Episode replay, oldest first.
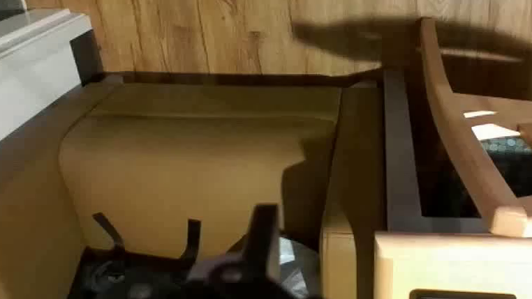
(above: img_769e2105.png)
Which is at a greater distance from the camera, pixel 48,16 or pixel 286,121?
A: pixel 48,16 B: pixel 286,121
A
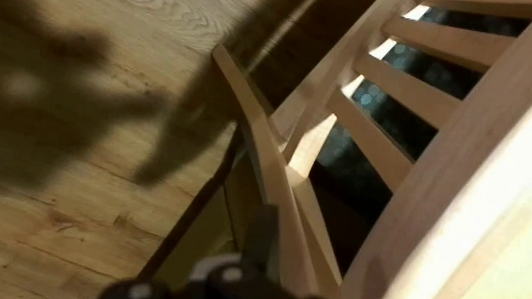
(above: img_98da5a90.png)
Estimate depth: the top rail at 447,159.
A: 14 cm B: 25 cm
B
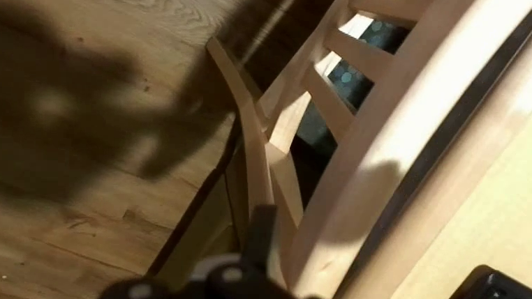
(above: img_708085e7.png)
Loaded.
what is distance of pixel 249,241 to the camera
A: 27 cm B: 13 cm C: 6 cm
B
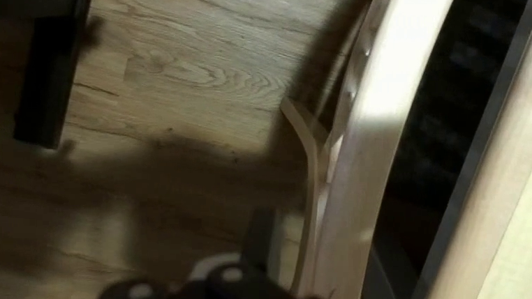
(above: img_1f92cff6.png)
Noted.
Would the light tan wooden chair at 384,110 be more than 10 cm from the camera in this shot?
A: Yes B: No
A
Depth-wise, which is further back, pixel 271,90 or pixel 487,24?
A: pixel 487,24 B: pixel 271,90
B
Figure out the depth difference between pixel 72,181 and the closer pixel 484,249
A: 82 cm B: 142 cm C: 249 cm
A
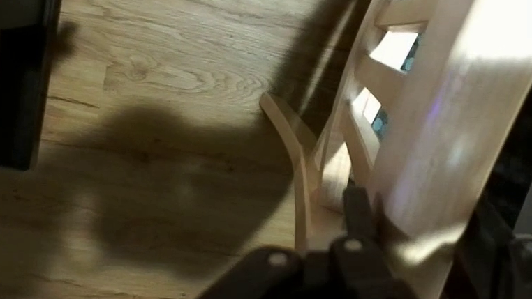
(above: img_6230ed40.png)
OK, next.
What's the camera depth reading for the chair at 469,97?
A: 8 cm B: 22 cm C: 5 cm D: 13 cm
D
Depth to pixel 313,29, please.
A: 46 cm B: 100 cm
B
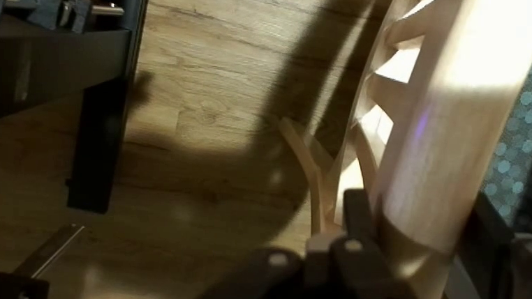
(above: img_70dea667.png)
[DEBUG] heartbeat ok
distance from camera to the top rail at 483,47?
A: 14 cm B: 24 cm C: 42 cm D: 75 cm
A
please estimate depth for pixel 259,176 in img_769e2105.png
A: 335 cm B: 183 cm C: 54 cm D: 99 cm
D
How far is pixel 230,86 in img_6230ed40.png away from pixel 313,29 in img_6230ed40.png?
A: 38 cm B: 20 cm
B
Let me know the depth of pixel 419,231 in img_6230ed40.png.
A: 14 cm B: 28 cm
A
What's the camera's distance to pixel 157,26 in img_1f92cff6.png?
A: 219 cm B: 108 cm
B
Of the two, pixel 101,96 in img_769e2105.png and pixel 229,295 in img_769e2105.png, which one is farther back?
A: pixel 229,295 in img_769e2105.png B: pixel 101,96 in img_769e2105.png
B
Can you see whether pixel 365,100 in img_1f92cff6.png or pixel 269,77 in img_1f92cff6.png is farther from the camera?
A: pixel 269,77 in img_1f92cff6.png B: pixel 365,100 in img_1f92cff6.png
A
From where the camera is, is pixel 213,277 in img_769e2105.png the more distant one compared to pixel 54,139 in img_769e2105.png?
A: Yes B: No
B
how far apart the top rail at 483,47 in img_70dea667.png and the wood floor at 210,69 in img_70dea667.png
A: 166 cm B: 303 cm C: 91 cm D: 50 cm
C
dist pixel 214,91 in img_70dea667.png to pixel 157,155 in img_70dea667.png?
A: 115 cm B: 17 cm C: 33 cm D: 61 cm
B
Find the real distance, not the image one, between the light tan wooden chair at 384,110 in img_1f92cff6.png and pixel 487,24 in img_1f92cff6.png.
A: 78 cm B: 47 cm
B
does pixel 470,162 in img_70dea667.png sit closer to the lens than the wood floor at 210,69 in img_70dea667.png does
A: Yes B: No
A
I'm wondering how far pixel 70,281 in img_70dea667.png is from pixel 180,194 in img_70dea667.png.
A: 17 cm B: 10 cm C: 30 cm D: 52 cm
C
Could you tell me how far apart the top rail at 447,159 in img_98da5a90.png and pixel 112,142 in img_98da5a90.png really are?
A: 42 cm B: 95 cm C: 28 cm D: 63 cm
B
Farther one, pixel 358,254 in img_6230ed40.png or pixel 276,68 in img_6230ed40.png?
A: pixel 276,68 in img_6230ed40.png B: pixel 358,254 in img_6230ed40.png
A
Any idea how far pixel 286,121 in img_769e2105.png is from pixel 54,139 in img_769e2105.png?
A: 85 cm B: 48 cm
B
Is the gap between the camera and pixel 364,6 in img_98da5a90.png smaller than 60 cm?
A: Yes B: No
B
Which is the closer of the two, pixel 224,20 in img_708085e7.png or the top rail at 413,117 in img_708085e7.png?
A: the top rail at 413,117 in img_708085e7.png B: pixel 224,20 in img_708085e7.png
A
